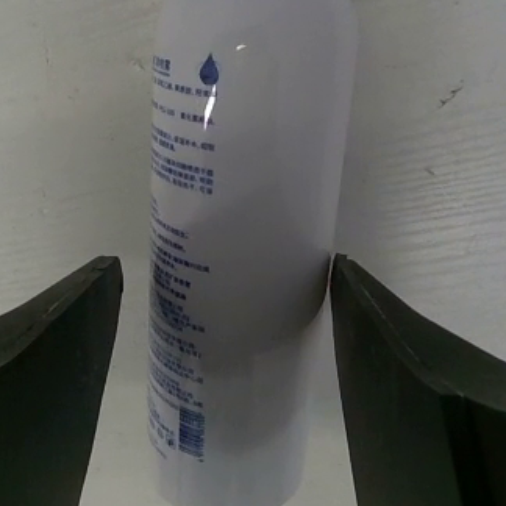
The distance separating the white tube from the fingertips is 4 centimetres.
